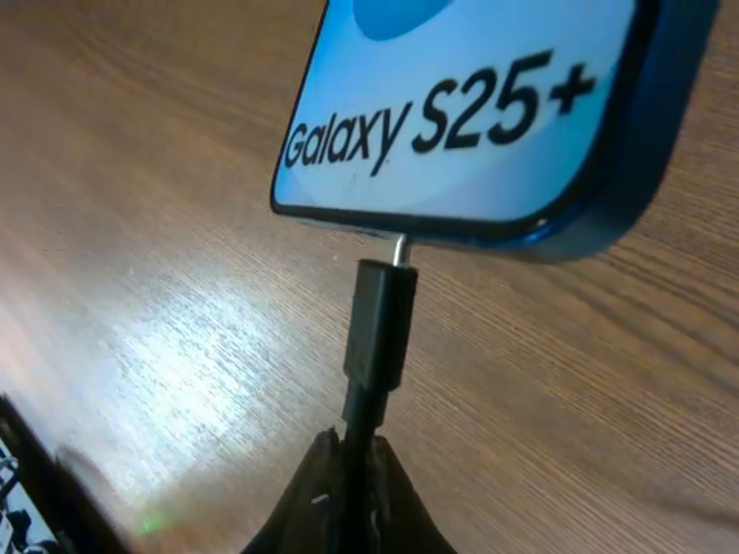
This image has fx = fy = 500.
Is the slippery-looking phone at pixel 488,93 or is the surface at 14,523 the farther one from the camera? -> The surface at 14,523.
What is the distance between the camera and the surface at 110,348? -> Roughly 0.383 meters.
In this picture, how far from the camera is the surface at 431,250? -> Roughly 0.257 meters.
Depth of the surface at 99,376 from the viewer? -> Roughly 0.387 meters.
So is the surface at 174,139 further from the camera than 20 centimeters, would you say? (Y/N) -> Y.
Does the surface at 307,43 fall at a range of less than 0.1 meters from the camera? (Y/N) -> N.
